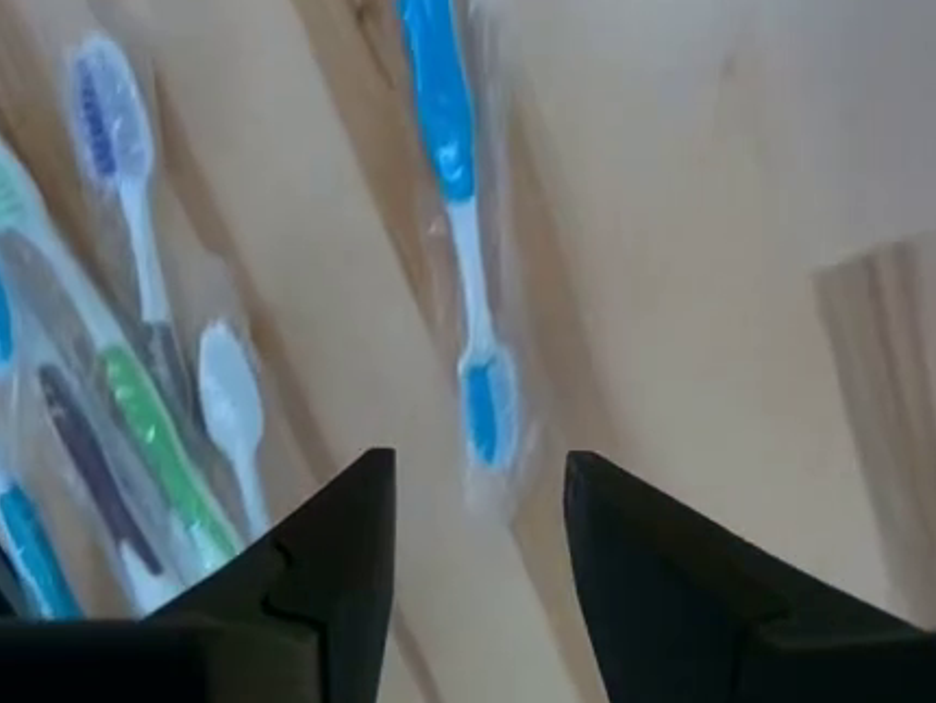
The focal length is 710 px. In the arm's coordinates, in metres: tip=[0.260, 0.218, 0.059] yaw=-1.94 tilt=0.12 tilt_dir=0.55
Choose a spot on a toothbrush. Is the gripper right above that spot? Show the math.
Toothbrush: pixel (488, 384)
Where the gripper would land: (481, 352)
Gap right in the picture ~ 0.002 m
Gap up in the picture ~ -0.008 m
Picture right, in the arm's axes = (cos(yaw), sin(yaw)) = (cos(-1.94), sin(-1.94)) = (-0.361, -0.933)
Picture up, in the arm's axes = (-sin(yaw), cos(yaw)) = (0.933, -0.361)
Move = gap right * picture right + gap up * picture up = 0.002 * (-0.361, -0.933) + (-0.008) * (0.933, -0.361) = (-0.008, 0.001) m
New position = tip + move = (0.260, 0.218) + (-0.008, 0.001) = (0.252, 0.219) m
Distance to move = sqrt((-0.008)**2 + 0.001**2) = 0.008 m
Lined up (within 0.02 m)? 0.008 < 0.02, so yes
